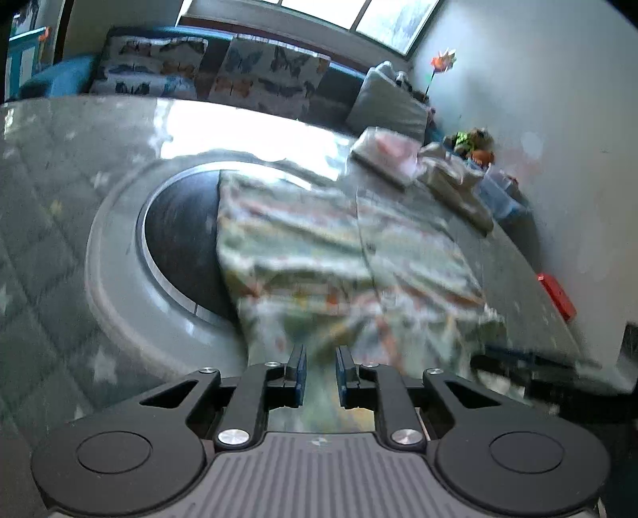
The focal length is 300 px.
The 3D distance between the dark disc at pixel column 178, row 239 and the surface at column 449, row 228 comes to 42 centimeters.
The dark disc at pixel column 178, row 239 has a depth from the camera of 23 centimeters.
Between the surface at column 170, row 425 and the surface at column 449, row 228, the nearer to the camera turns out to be the surface at column 170, row 425.
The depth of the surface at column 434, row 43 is 197 centimeters.
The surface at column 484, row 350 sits 27 centimeters from the camera.
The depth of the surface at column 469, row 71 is 172 centimeters.
